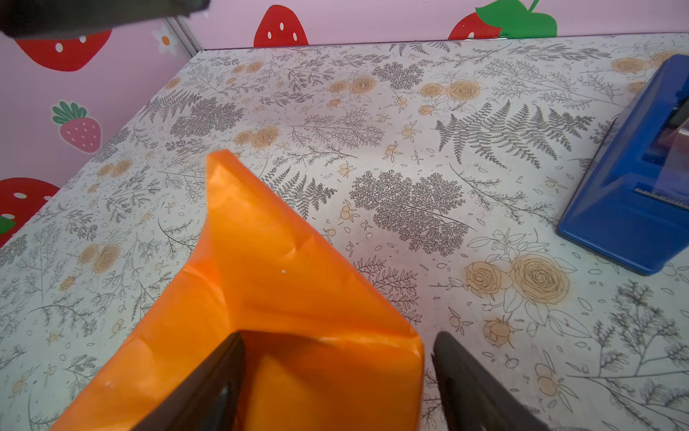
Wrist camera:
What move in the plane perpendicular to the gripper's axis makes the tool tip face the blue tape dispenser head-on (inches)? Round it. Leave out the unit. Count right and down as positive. (8, 0)
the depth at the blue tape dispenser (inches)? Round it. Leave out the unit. 6
